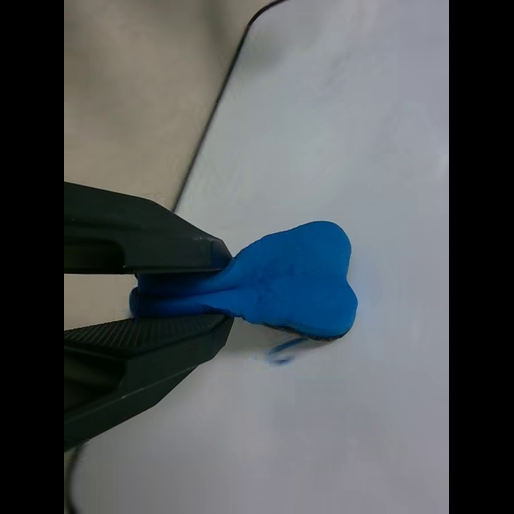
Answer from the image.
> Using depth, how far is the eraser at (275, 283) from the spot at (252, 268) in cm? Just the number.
0.9
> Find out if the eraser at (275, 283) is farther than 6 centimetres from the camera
yes
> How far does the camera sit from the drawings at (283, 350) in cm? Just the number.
10.8
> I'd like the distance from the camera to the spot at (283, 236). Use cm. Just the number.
10.1
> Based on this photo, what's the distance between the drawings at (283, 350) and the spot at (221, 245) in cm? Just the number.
4.5
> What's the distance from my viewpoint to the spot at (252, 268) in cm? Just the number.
9.6
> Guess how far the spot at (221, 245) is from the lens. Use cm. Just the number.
8.7
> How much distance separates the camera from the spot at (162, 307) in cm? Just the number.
8.3
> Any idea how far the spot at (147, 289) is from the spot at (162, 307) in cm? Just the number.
0.6
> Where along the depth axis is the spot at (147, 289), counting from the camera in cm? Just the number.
8.4
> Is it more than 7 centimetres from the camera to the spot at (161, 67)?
yes
